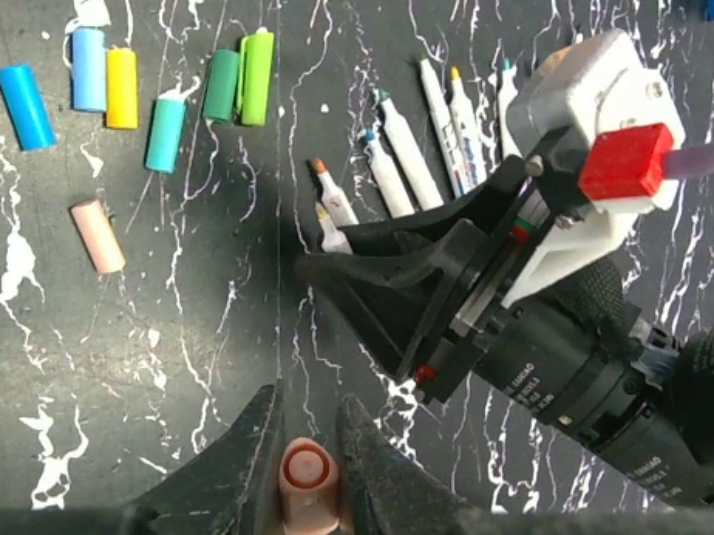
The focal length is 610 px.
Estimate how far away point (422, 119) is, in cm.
35.6
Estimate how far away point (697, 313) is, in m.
0.640
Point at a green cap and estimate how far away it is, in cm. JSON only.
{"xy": [224, 70], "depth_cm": 27.1}
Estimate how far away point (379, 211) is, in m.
0.353
